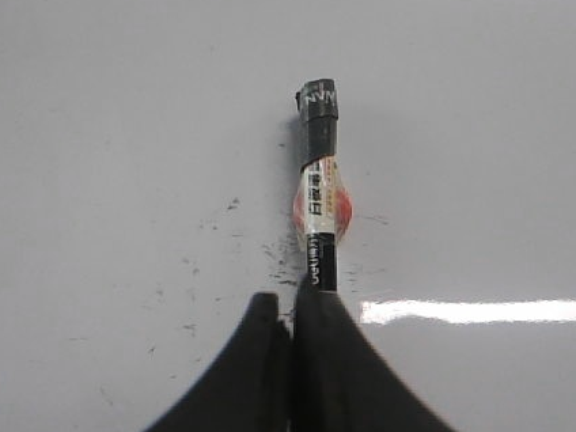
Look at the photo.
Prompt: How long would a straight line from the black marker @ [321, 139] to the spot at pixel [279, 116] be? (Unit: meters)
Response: 0.041 m

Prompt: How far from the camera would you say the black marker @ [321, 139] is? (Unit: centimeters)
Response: 32.9 cm

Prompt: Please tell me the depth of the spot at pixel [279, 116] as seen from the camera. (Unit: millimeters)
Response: 359 mm

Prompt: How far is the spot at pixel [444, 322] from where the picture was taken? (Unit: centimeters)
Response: 33.5 cm

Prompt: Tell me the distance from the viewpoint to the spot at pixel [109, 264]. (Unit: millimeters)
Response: 348 mm

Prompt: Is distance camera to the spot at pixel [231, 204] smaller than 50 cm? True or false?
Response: true

